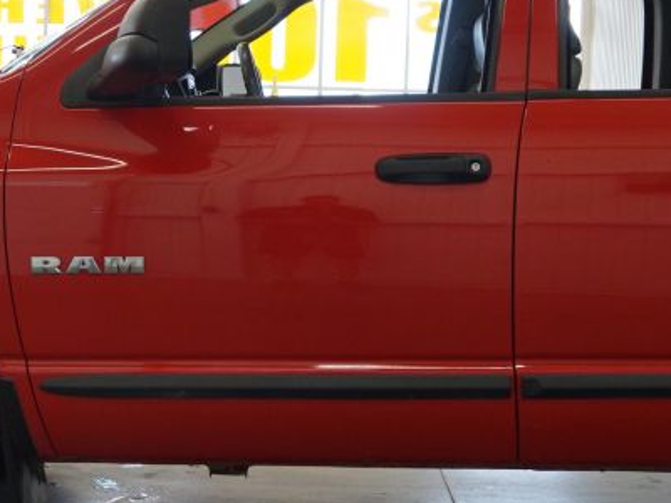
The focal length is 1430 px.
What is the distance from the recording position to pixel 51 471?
5.34 meters

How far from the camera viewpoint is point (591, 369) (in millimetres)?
3382

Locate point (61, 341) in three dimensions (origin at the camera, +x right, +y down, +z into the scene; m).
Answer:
(-0.66, 0.22, 3.42)

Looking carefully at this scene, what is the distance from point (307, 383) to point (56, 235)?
694 mm

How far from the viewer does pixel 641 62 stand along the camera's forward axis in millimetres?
4221

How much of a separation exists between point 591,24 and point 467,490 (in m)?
1.74

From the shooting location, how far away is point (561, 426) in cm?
343

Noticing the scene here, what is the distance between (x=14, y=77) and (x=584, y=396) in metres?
1.59

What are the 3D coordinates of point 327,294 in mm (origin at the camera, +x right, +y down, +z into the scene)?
(-19, 101, 3366)

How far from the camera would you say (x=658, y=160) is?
11.0 feet

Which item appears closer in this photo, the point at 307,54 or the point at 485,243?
the point at 485,243

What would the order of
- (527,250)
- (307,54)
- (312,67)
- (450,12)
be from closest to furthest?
(527,250) < (450,12) < (307,54) < (312,67)

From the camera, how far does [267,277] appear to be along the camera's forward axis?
3365 mm

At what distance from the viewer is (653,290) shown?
3343mm

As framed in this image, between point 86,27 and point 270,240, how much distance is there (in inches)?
29.2

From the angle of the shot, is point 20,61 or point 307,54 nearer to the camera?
point 20,61

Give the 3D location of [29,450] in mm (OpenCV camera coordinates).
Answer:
(-769, 499, 3549)

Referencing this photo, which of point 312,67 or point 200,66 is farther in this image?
point 312,67

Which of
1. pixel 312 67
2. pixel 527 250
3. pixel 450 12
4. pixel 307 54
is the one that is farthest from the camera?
pixel 312 67

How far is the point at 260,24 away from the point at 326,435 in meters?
1.09

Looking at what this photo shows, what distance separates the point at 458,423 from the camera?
11.2ft

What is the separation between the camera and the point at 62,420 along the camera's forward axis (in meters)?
3.45

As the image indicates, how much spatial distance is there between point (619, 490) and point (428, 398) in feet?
7.20
